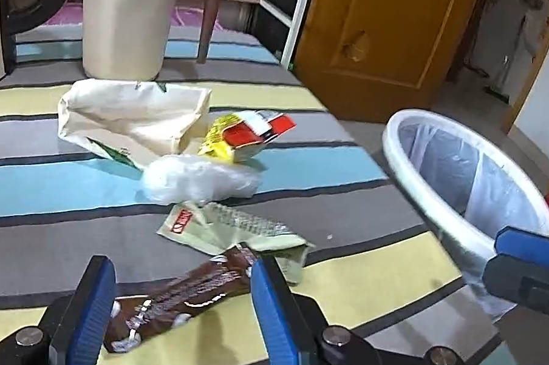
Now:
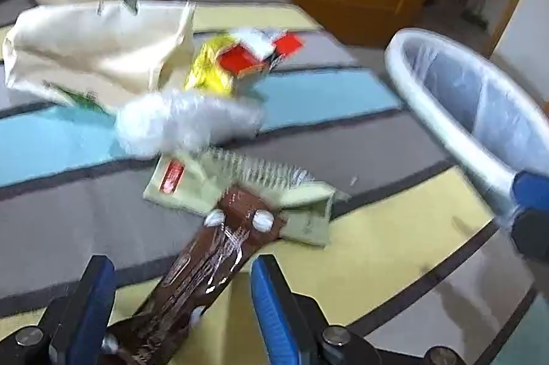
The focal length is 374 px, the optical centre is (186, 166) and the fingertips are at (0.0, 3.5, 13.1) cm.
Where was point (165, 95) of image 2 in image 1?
[181, 158]
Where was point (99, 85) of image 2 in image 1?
[132, 146]
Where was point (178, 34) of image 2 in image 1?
[196, 111]
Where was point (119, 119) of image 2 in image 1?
[145, 174]
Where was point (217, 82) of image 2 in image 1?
[223, 152]
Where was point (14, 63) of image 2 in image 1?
[66, 120]
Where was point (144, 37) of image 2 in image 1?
[169, 111]
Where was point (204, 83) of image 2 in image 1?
[213, 152]
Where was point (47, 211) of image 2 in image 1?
[81, 236]
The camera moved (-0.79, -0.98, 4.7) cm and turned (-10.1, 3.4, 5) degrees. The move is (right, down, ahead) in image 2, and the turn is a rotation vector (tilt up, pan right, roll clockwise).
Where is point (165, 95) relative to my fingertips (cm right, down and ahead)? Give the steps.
Match in image 1: (181, 158)
Lens distortion: small
With the camera's turn undone = (181, 158) rotated by (10.1, -3.4, -5) degrees = (155, 93)
Parallax in x = 155 - 165 = -10 px
Pixels from centre = 155 - 186 = -31 px
Depth = (focal length * move right - pixels from centre * move ahead) / parallax = (374 * (-0.79) - (-31) * 4.7) / (-10) = (-295.46 - (-145.7)) / (-10) = -149.76 / (-10) = 15.0 cm
Right of the camera = (x - centre x) * depth / focal length = (165 - 186) * 15.0 / 374 = -0.8 cm
Down from the camera = (y - centre y) * depth / focal length = (95 - 166) * 15.0 / 374 = -2.8 cm
Offset = (right, down, depth) - fingertips = (-0.8, -2.8, 15.0) - (0.0, 3.5, 13.1) = (-0.8, -6.3, 1.9) cm
Is that point where the fingertips would close? no
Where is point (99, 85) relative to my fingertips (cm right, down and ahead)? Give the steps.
Match in image 1: (132, 146)
Lens distortion: small
With the camera's turn undone = (132, 146) rotated by (10.1, -3.4, -5) degrees = (103, 84)
Parallax in x = 103 - 99 = 4 px, too small to triangulate
Depth by eye ~ 17.5 cm
Right of the camera ~ -4.2 cm
Down from the camera ~ -3.9 cm
Offset = (right, down, depth) - fingertips = (-4.2, -3.9, 17.5) - (0.0, 3.5, 13.1) = (-4.2, -7.4, 4.4) cm
Is that point where the fingertips would close? no
